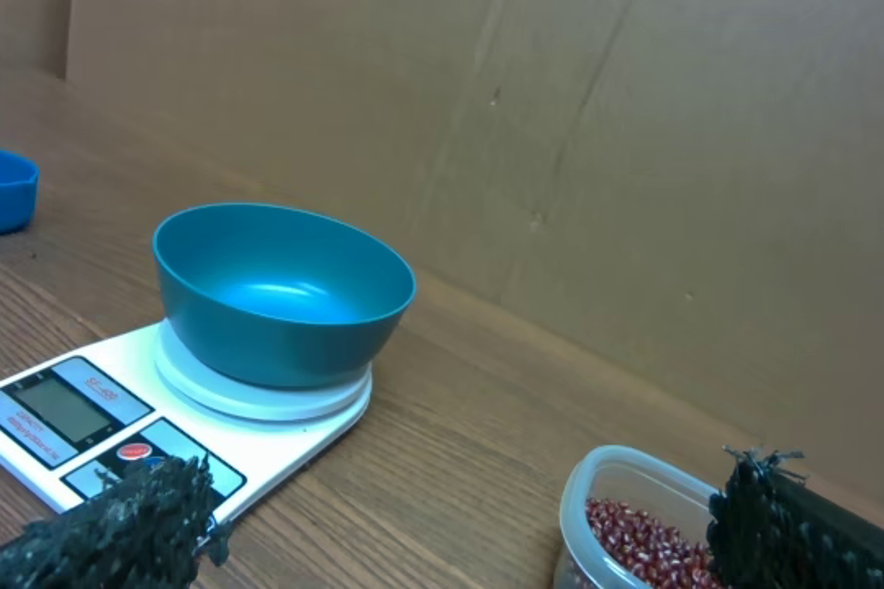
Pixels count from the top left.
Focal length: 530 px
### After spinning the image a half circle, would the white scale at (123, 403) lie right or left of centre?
Right

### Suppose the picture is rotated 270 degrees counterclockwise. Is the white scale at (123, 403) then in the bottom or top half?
Top

